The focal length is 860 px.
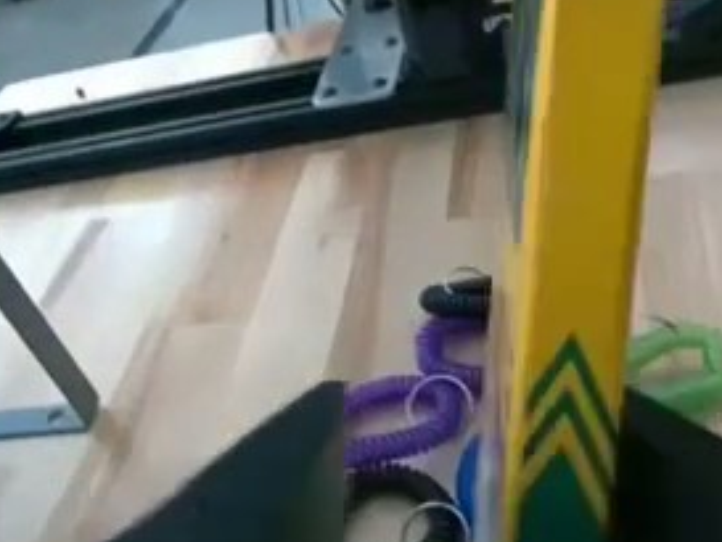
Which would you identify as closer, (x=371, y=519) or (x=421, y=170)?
(x=371, y=519)

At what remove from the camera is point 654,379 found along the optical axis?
0.981 feet

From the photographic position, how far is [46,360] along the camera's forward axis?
1.145ft

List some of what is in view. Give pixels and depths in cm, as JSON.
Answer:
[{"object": "purple coil", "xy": [427, 405], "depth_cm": 32.7}, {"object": "green clip", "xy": [678, 366], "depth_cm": 30.0}]

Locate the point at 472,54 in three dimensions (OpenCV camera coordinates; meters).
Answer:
(0.063, -0.123, 0.484)

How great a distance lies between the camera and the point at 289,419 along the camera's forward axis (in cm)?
9.2

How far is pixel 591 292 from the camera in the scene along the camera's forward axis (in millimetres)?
70

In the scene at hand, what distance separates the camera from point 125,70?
27.03 inches

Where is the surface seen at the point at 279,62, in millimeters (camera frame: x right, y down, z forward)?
(-57, -147, 604)

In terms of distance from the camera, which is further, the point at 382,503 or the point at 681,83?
the point at 681,83

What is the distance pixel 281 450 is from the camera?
83mm

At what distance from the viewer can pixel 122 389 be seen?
0.387m

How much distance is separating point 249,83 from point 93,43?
2780mm

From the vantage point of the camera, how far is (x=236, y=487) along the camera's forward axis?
0.075 m

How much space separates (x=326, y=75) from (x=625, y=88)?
469 millimetres

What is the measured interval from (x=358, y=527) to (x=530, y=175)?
244 mm

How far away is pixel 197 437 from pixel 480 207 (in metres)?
0.173

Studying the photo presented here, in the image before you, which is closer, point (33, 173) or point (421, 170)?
point (421, 170)
